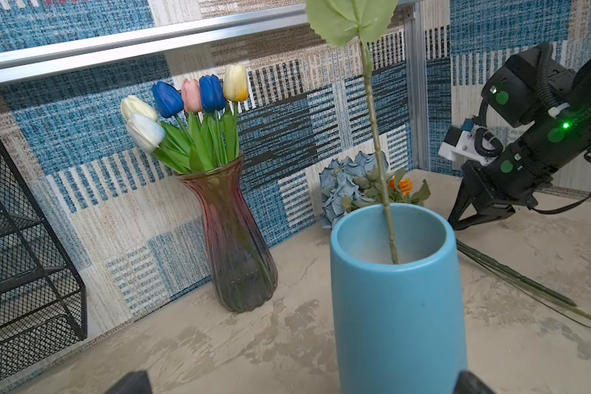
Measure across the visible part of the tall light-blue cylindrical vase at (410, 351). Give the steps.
True size: about 7.6 cm
Edges: (337, 357), (465, 348)
Apparent size = sqrt((465 - 337)^2 + (357 - 348)^2) = 128 px
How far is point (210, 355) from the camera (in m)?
0.42
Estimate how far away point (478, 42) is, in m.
0.66
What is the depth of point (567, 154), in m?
0.36
